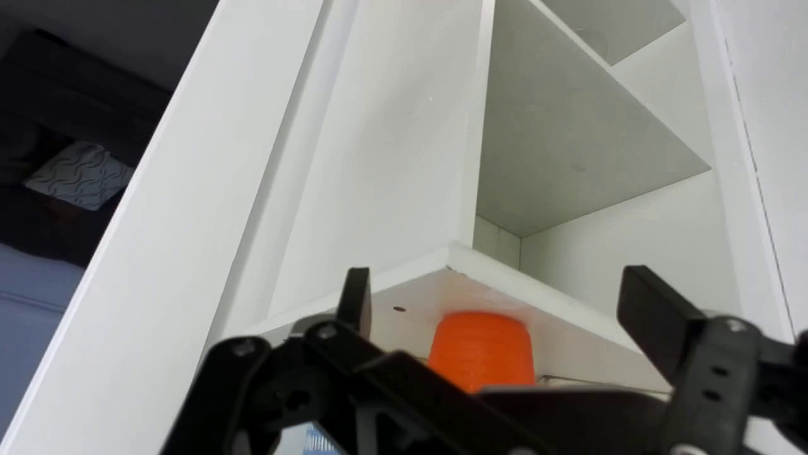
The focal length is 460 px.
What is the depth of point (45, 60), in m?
2.183
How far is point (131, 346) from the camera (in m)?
0.411
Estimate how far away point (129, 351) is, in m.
0.409
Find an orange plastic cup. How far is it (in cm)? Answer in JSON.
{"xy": [481, 354], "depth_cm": 25.3}
